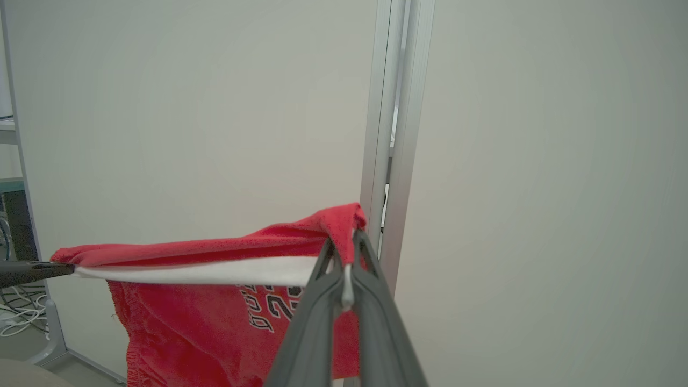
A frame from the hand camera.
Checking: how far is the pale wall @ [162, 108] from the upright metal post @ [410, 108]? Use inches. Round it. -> 17 inches
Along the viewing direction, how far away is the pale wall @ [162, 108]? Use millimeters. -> 474 millimeters
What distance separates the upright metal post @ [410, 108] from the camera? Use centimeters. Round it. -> 37 centimeters
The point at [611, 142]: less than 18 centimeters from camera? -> No
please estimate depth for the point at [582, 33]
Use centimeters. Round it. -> 29 centimeters
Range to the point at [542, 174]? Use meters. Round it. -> 0.33 meters
